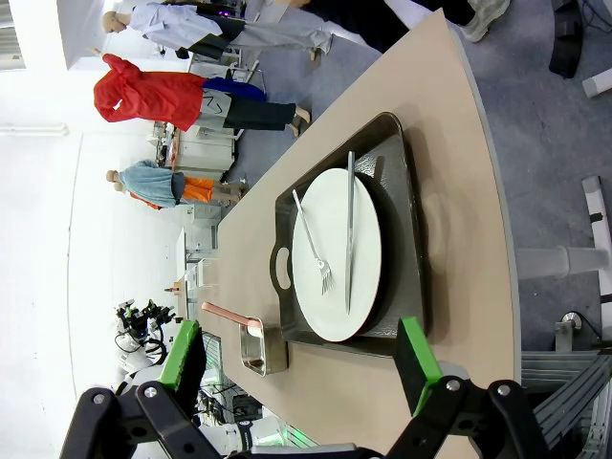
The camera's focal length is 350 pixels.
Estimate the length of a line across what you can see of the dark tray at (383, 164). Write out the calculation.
Real size ~ 28.9 cm
Opposite edges: (334, 150), (355, 351)
Size in pixels = sqrt((355 - 334)**2 + (351 - 150)**2) = 202 px
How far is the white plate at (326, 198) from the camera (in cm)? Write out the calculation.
Real size ~ 25.3 cm
Opposite edges: (336, 169), (336, 340)
Size in pixels = 340 - 169 = 171 px
Depth = focal length * real size / size in pixels = 350 * 25.3 / 171 = 51.8 cm
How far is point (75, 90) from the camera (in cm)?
366.4
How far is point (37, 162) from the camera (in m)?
3.938
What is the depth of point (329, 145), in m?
0.582
